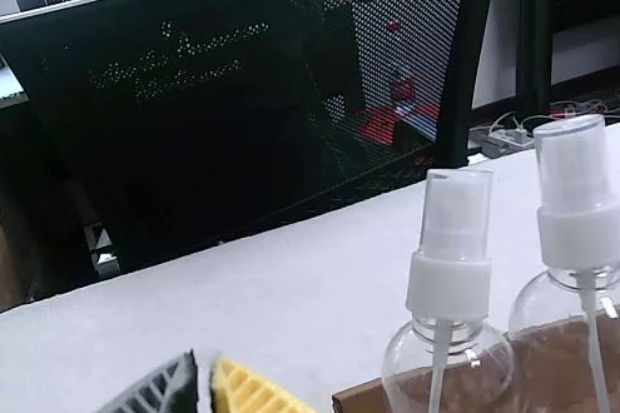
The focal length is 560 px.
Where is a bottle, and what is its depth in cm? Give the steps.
Location: (450, 364)
Opposite edges: (383, 371), (514, 361)
Size in pixels = √((514 − 383)² + (371 − 361)²) = 131 px
Real size ≈ 4.1 cm
Depth = focal length × real size ÷ size in pixels = 560 × 4.1 ÷ 131 = 17.5 cm
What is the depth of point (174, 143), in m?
0.621
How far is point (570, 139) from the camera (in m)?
0.165
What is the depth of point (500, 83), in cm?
212.7
